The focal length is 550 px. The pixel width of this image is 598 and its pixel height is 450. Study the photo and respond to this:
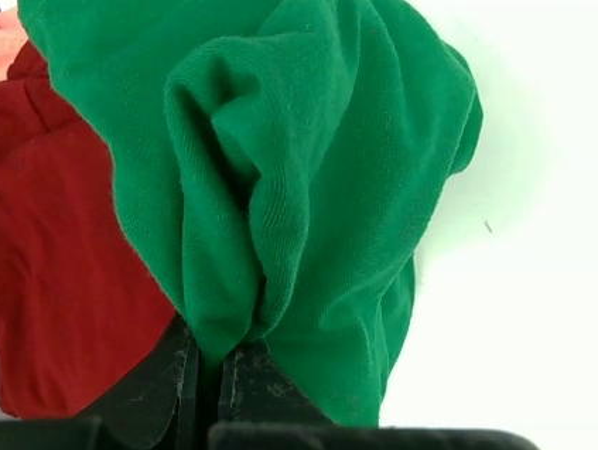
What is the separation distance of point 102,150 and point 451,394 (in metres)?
0.239

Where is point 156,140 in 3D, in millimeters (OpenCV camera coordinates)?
(-27, -16, 102)

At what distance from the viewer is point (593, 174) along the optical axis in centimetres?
27.2

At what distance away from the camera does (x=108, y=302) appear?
30.3 centimetres

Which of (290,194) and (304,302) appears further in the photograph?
(304,302)

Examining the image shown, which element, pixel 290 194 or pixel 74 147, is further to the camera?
pixel 74 147

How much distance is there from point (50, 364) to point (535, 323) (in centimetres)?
28.2

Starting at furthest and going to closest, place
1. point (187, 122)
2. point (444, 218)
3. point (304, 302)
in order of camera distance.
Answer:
point (444, 218) → point (304, 302) → point (187, 122)

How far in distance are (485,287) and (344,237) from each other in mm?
201

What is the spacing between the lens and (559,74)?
0.869ft

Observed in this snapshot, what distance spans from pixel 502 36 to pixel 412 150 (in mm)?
170

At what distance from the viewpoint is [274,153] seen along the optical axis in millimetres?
99

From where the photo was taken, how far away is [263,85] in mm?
100

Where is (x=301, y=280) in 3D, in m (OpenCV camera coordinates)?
(0.000, 0.013, 0.124)

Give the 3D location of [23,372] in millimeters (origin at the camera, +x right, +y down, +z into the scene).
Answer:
(-176, 94, 333)

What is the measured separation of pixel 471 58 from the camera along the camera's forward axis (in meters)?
0.275

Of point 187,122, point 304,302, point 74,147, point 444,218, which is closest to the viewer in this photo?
point 187,122

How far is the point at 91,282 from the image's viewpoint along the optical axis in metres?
0.305

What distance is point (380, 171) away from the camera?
0.127 meters

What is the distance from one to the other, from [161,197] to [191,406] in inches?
1.64

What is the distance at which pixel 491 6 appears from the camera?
0.266m

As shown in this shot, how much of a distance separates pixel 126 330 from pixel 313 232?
0.213m

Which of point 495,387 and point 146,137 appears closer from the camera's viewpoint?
point 146,137
